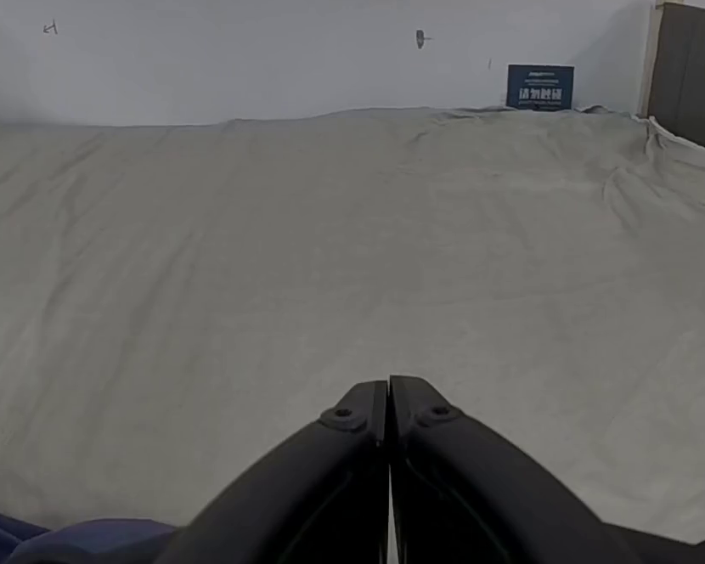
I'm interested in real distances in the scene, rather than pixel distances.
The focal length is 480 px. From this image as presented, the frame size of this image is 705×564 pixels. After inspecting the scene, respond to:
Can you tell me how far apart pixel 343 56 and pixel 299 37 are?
0.376 ft

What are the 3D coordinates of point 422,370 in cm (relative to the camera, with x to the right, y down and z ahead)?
(6.3, 8.4, 44.5)

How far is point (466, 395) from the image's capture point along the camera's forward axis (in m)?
0.42

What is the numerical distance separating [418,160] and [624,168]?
36.9cm

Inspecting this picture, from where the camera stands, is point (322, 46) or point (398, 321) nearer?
point (398, 321)

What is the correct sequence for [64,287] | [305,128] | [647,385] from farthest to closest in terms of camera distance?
[305,128], [64,287], [647,385]

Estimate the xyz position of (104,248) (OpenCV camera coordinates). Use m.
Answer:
(-0.343, -0.032, 0.617)

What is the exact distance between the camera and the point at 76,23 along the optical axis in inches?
39.12

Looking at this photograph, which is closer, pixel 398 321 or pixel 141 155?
pixel 398 321

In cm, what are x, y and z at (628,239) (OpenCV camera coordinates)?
(36.5, -4.4, 57.2)

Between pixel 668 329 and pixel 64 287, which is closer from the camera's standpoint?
pixel 668 329

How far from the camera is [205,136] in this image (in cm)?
99.3

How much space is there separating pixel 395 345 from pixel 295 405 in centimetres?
11.6

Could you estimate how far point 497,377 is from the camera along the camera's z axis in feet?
1.42

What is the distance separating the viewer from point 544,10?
95.3 centimetres

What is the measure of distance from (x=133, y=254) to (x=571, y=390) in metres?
0.54

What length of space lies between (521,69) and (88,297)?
1.04m

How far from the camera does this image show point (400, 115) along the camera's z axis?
1036mm

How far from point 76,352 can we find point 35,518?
19.3 centimetres

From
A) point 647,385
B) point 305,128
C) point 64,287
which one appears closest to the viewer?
point 647,385

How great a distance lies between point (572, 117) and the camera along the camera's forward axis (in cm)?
96.6

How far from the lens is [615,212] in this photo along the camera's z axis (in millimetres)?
625

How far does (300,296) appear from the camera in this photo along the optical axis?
537 millimetres
